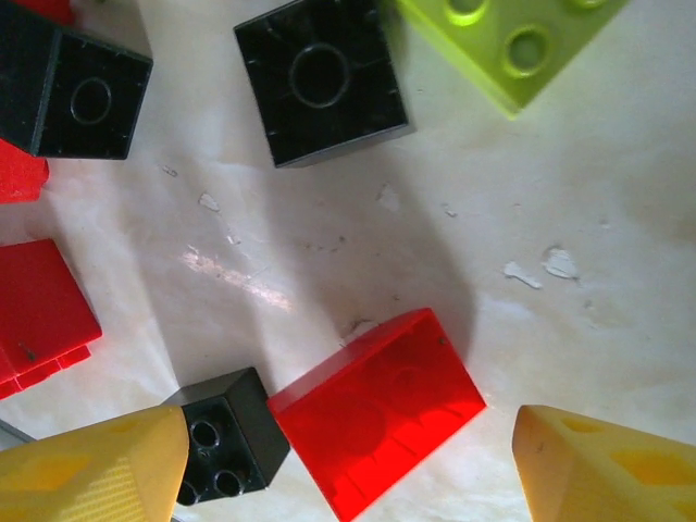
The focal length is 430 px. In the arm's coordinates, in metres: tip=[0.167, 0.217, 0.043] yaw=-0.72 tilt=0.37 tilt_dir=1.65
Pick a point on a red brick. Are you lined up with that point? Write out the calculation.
Red brick: at (381, 408)
Where the gripper would land: (364, 398)
Offset right in the picture ≈ 0.004 m
Offset up in the picture ≈ -0.003 m
Picture right, in the arm's axes = (cos(yaw), sin(yaw)) = (cos(-0.72), sin(-0.72)) = (0.752, -0.659)
Picture up, in the arm's axes = (-sin(yaw), cos(yaw)) = (0.659, 0.752)
Move = offset right · picture right + offset up · picture up = 0.004 · (0.752, -0.659) + (-0.003) · (0.659, 0.752) = (0.001, -0.005) m
New position = tip + move = (0.167, 0.217) + (0.001, -0.005) = (0.168, 0.212) m
Length of the move = √(0.001² + (-0.005)²) = 0.005 m
Lined up (within 0.02 m)? 0.005 < 0.02, so yes
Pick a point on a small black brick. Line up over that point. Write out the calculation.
Small black brick: at (231, 436)
Where the gripper would land: (364, 398)
Offset right in the picture ≈ -0.039 m
Offset up in the picture ≈ -0.018 m
Picture right, in the arm's axes = (cos(yaw), sin(yaw)) = (cos(-0.72), sin(-0.72)) = (0.752, -0.659)
Picture up, in the arm's axes = (-sin(yaw), cos(yaw)) = (0.659, 0.752)
Move = offset right · picture right + offset up · picture up = -0.039 · (0.752, -0.659) + (-0.018) · (0.659, 0.752) = (-0.041, 0.012) m
New position = tip + move = (0.167, 0.217) + (-0.041, 0.012) = (0.126, 0.229) m
Length of the move = √((-0.041)² + 0.012²) = 0.043 m
Lined up to begin with (within 0.02 m)? 0.043 ≥ 0.02, so no
